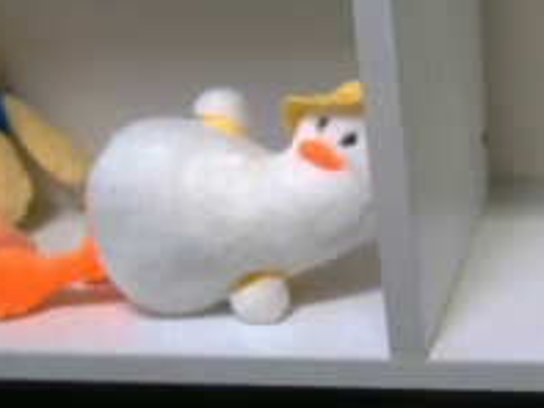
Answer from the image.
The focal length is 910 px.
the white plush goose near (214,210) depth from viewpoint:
350 mm
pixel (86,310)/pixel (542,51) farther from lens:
Pixel (542,51)
